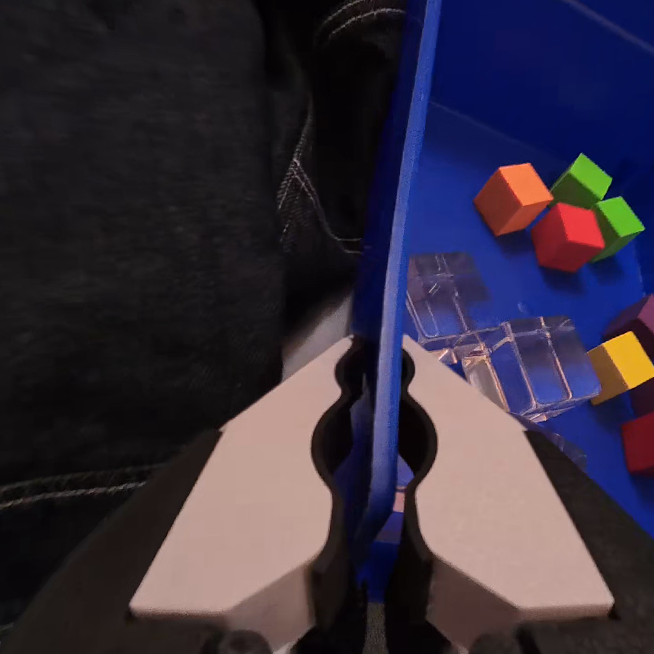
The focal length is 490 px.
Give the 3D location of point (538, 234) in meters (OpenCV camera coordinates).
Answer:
(0.124, -0.051, 0.276)

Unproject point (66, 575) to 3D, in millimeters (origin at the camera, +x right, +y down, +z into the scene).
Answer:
(-35, 35, 69)

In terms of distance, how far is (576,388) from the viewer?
220mm

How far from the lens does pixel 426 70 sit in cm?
15.6

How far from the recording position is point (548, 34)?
271mm

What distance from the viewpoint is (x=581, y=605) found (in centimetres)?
5.7

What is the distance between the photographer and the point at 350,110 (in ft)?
0.897

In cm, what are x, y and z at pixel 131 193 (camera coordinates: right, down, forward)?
(-6.6, -4.4, 18.5)

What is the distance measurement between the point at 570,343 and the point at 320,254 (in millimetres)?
132

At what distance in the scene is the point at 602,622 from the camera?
5.5cm

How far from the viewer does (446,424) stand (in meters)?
0.093

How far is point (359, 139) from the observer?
0.884ft

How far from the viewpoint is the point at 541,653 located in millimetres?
53
